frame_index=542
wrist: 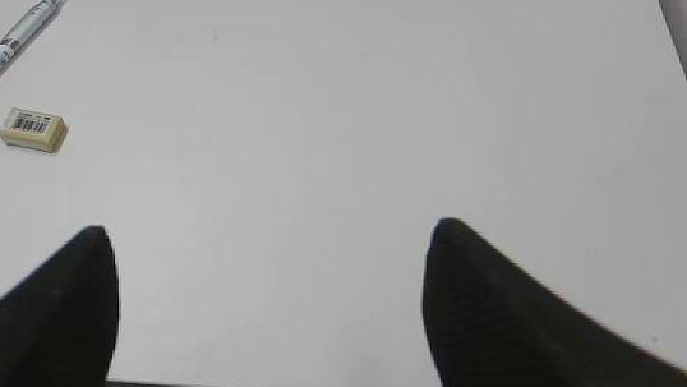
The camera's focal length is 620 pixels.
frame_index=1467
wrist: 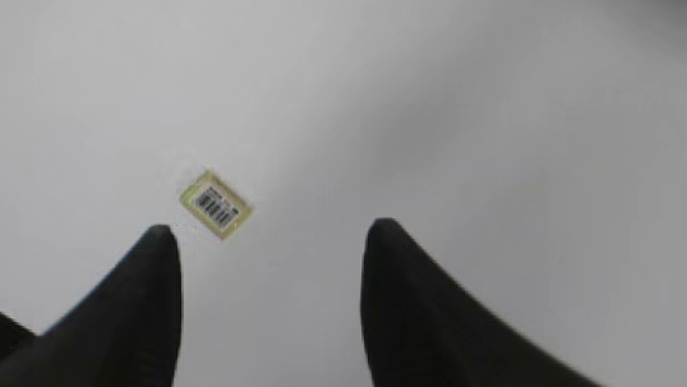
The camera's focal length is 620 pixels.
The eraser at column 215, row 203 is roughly 0.9 inches across.
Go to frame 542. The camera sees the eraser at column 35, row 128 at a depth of 15.1 inches.
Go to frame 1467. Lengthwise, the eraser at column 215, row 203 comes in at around 1.3 inches.
